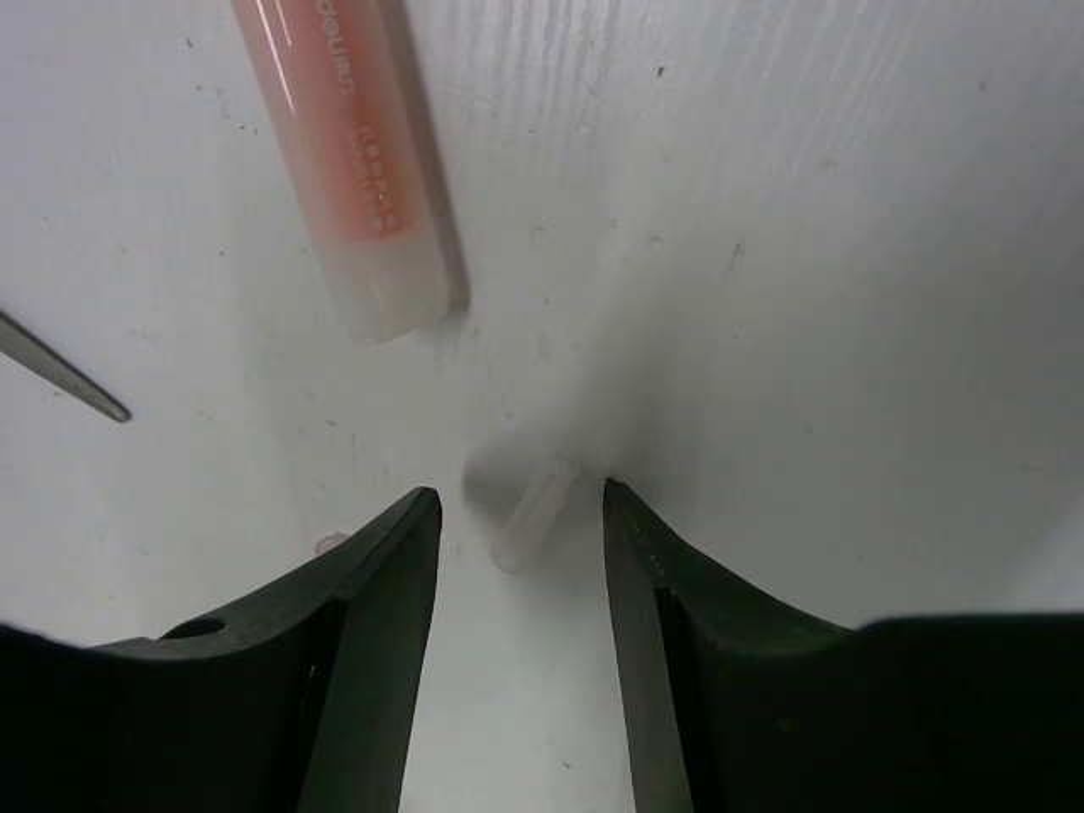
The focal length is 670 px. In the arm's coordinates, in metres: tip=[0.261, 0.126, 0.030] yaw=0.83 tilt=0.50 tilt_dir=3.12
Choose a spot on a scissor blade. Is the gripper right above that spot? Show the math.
Scissor blade: at (21, 346)
Going straight down, the gripper lands at: (531, 483)
Gap right in the picture ≈ -0.146 m
Gap up in the picture ≈ 0.018 m
Picture right, in the arm's axes = (cos(yaw), sin(yaw)) = (cos(0.83), sin(0.83)) = (0.675, 0.738)
Picture up, in the arm's axes = (-sin(yaw), cos(yaw)) = (-0.738, 0.675)
Move = gap right × picture right + gap up × picture up = -0.146 × (0.675, 0.738) + 0.018 × (-0.738, 0.675) = (-0.112, -0.096) m
Target = tip + move = (0.261, 0.126) + (-0.112, -0.096) = (0.149, 0.030) m
Length of the move = √((-0.112)² + (-0.096)²) = 0.148 m
Lined up (within 0.02 m)? 0.148 ≥ 0.02, so no
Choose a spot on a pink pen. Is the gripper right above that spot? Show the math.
Pink pen: at (322, 58)
Going straight down, the gripper lands at: (531, 483)
Gap right in the picture ≈ -0.023 m
Gap up in the picture ≈ 0.087 m
Picture right, in the arm's axes = (cos(yaw), sin(yaw)) = (cos(0.83), sin(0.83)) = (0.675, 0.738)
Picture up, in the arm's axes = (-sin(yaw), cos(yaw)) = (-0.738, 0.675)
Move = gap right × picture right + gap up × picture up = -0.023 × (0.675, 0.738) + 0.087 × (-0.738, 0.675) = (-0.080, 0.042) m
Target = tip + move = (0.261, 0.126) + (-0.080, 0.042) = (0.181, 0.168) m
Length of the move = √((-0.080)² + 0.042²) = 0.090 m
Lined up (within 0.02 m)? 0.090 ≥ 0.02, so no
